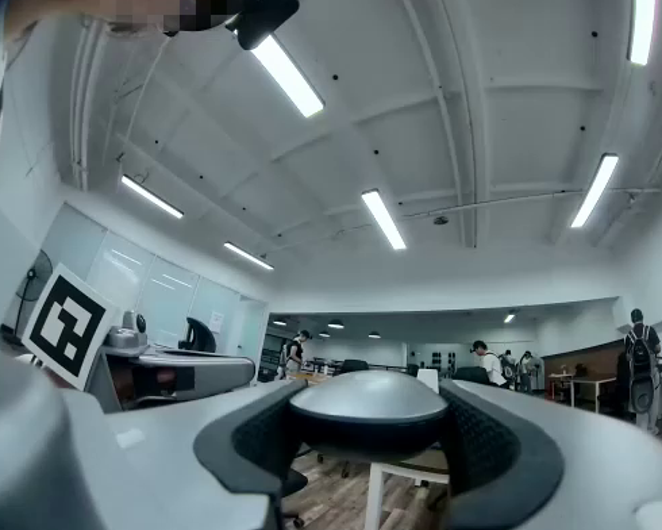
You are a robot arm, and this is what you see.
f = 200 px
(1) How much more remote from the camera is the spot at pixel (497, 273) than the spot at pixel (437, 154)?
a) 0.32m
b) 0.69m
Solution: b
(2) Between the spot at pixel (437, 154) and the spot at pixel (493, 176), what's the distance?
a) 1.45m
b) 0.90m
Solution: b
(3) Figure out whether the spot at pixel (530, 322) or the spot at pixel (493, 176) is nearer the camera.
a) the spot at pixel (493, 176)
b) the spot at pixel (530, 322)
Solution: a
